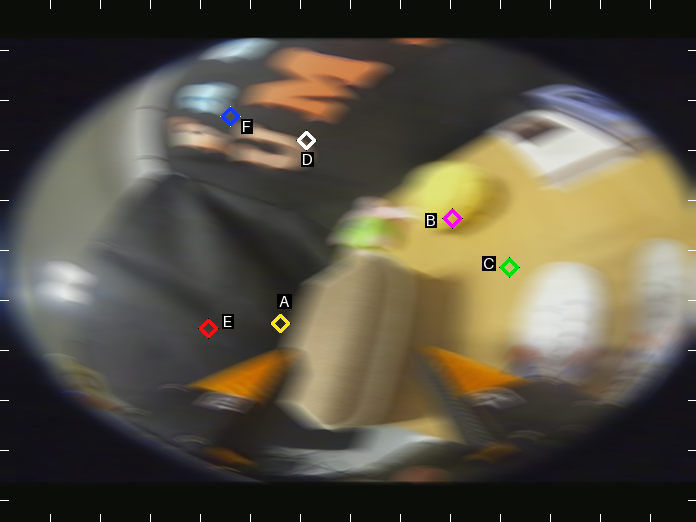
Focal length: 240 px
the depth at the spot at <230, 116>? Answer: 62.2 cm
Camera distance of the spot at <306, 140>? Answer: 73.8 cm
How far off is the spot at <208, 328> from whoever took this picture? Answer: 85.1 cm
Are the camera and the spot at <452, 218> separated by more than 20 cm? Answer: Yes
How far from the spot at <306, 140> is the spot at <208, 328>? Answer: 93.8 cm
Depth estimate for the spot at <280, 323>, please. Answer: 102.1 cm
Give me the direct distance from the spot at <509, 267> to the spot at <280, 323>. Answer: 97.8 cm
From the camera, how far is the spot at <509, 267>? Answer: 25.0 cm
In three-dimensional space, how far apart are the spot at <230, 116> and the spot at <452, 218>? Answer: 83.8 cm
